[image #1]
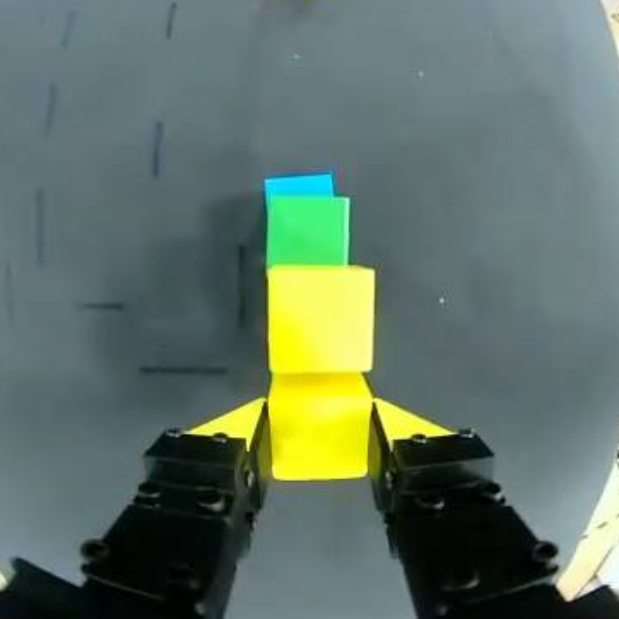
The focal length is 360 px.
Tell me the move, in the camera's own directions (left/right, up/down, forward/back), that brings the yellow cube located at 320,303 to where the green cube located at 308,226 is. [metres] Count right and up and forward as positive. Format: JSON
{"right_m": -0.004, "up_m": 0.025, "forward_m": 0.029}
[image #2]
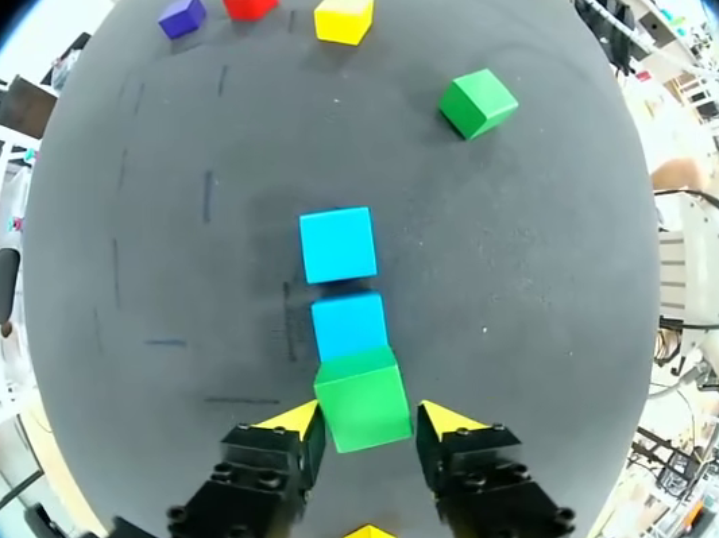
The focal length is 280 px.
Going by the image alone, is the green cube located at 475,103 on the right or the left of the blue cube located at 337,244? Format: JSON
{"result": "right"}
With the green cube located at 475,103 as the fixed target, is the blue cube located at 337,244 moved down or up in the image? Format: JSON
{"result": "up"}
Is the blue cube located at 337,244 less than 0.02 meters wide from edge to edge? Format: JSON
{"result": false}
